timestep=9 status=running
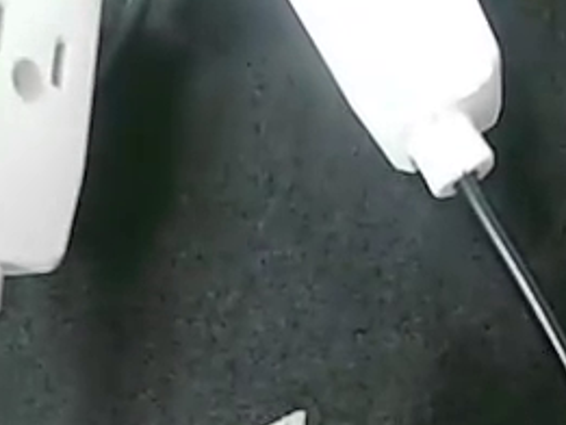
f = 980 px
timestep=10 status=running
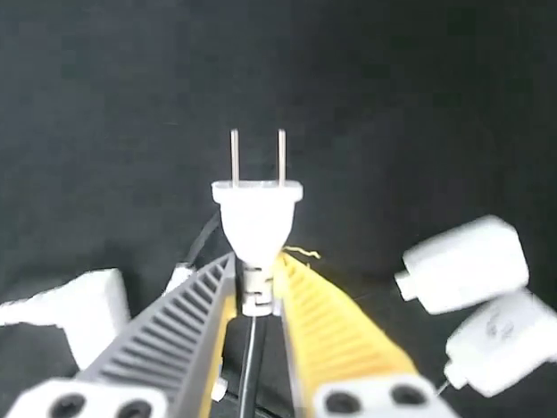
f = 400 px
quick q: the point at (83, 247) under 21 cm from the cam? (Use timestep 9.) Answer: yes
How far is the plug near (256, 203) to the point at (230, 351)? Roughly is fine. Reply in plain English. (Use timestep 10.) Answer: Straight line: 13 cm.
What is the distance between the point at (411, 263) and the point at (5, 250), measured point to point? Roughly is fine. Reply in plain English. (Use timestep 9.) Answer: Estimated: 6 cm.
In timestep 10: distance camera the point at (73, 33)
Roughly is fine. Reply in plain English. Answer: Looks like 19 cm.
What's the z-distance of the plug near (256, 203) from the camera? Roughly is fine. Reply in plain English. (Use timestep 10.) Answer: Somewhere near 12 cm.
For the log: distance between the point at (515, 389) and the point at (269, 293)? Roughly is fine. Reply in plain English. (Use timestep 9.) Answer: About 4 cm, straight-line.
